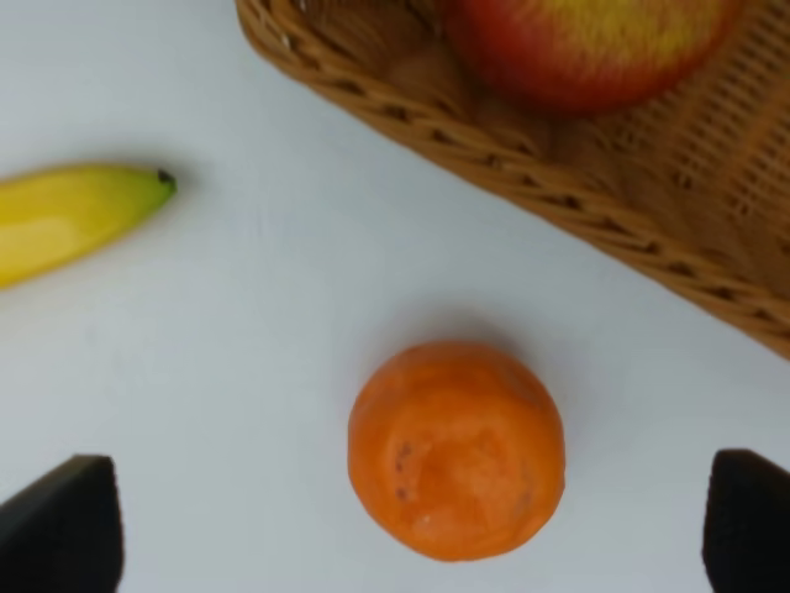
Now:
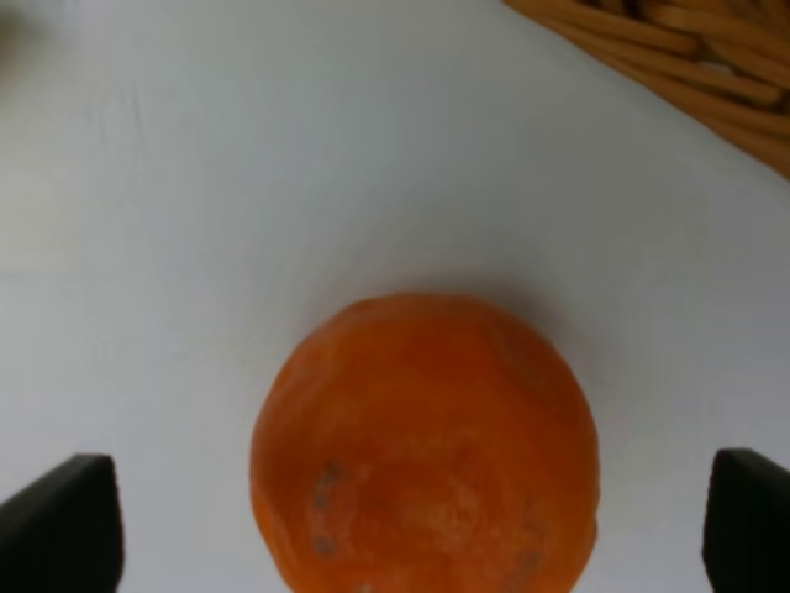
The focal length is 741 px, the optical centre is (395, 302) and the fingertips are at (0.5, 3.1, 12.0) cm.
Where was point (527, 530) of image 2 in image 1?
[523, 481]
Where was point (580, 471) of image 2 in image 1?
[552, 444]
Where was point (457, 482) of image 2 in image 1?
[481, 453]
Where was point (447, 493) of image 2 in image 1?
[475, 460]
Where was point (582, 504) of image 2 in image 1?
[554, 465]
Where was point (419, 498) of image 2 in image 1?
[458, 464]
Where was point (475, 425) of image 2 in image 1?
[491, 420]
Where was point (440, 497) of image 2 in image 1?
[471, 462]
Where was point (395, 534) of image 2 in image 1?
[444, 485]
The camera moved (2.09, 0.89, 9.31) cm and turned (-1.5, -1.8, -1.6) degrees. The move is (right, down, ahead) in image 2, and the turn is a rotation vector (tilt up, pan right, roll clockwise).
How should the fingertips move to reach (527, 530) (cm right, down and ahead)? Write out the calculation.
Same point in image 1: (523, 481)
Lens distortion: small
With the camera's turn undone = (523, 481) rotated by (1.5, 1.8, 1.6) degrees = (541, 465)
Parallax in y = 465 - 530 = -65 px
Pixels from centre = 465 - 302 = 163 px
Depth = (focal length * move down - pixels from centre * move ahead) / parallax = (741 * 0.89 - 163 * 9.31) / (-65) = (659.49 - 1517.53) / (-65) = -858.04 / (-65) = 13.2 cm
Right of the camera = (x - centre x) * depth / focal length = (527 - 395) * 13.2 / 741 = 2.4 cm
Down from the camera = (y - centre y) * depth / focal length = (530 - 302) * 13.2 / 741 = 4.1 cm
From the fingertips = (right, down, depth) - fingertips = (2.4, 4.1, 13.2) - (0.5, 3.1, 12.0) = (1.9, 1.0, 1.2) cm
Between the fingers? maybe
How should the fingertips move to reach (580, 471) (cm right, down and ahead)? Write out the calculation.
Same point in image 1: (552, 444)
Lens distortion: small
With the camera's turn undone = (552, 444) rotated by (1.5, 1.8, 1.6) degrees = (572, 430)
Parallax in y = 430 - 471 = -41 px
Pixels from centre = 430 - 302 = 128 px
Depth = (focal length * move down - pixels from centre * move ahead) / parallax = (741 * 0.89 - 128 * 9.31) / (-41) = (659.49 - 1191.68) / (-41) = -532.19 / (-41) = 13.0 cm
Right of the camera = (x - centre x) * depth / focal length = (580 - 395) * 13.0 / 741 = 3.2 cm
Down from the camera = (y - centre y) * depth / focal length = (471 - 302) * 13.0 / 741 = 3.0 cm
From the fingertips = (right, down, depth) - fingertips = (3.2, 3.0, 13.0) - (0.5, 3.1, 12.0) = (2.7, -0.1, 1.0) cm
Between the fingers? maybe
